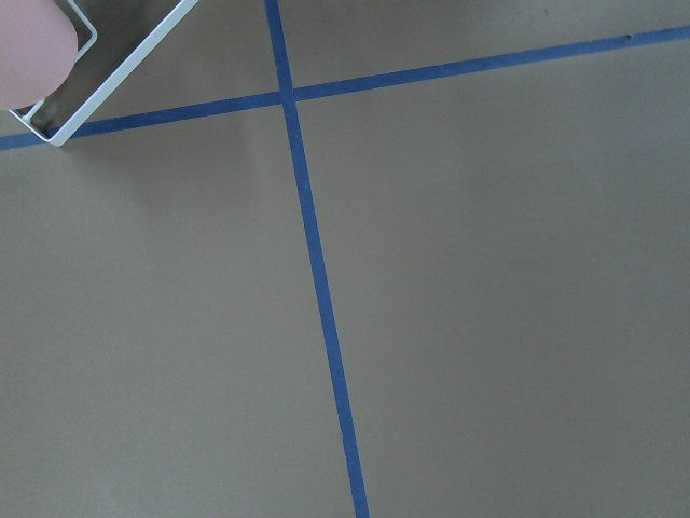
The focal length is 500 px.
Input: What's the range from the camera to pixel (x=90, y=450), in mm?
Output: ~361 millimetres.
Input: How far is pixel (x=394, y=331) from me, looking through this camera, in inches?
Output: ~14.7 inches.
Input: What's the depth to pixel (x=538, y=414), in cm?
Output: ~37.6 centimetres.
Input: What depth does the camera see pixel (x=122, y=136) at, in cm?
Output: ~36.5 centimetres.
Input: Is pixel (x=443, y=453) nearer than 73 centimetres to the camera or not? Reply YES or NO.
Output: YES.
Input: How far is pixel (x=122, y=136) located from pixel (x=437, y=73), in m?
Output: ~0.237 metres.
